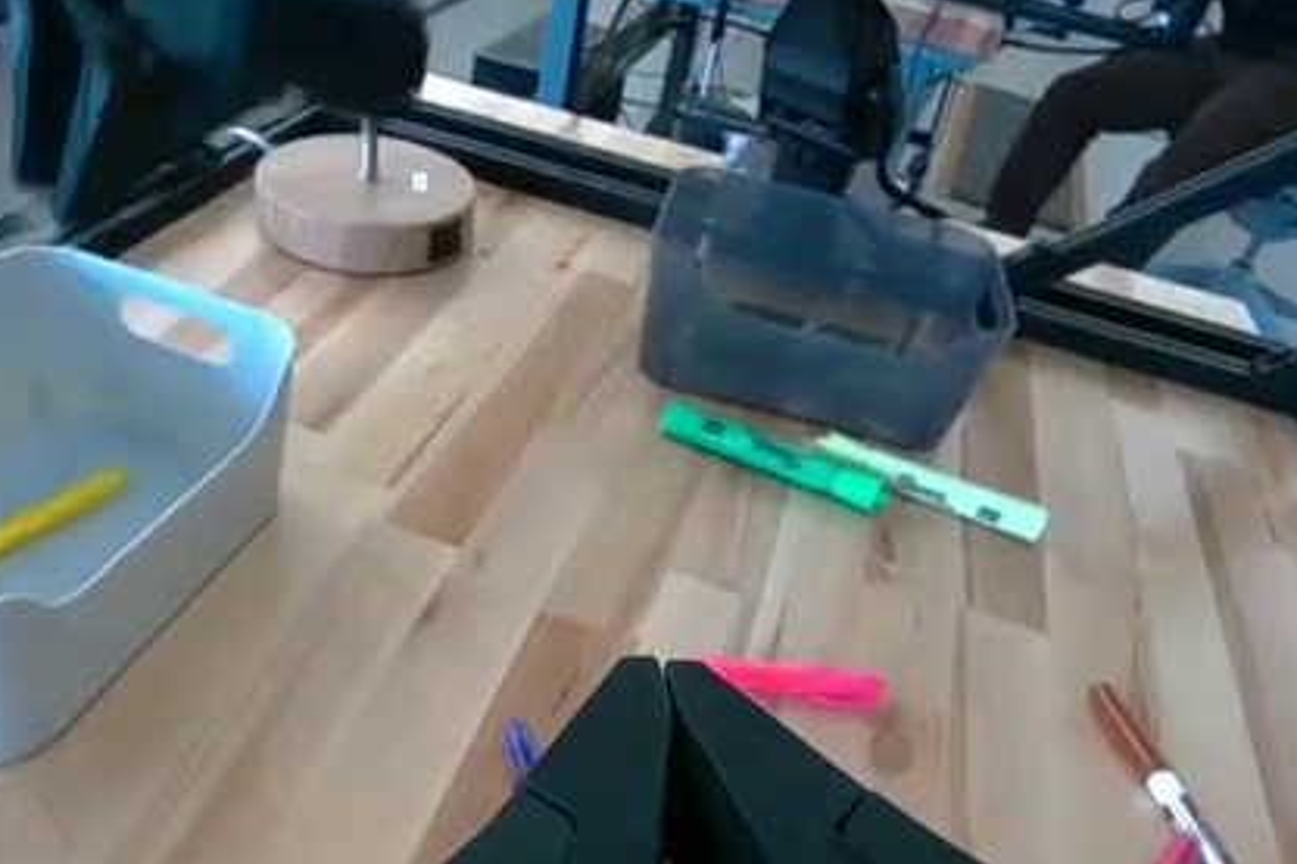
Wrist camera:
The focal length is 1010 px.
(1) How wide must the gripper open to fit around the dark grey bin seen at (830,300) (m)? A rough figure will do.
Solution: 0.18
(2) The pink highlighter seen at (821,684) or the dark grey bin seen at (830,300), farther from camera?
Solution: dark grey bin
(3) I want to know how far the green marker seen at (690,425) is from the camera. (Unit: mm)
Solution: 530
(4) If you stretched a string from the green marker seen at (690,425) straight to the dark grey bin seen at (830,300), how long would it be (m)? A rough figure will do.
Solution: 0.20
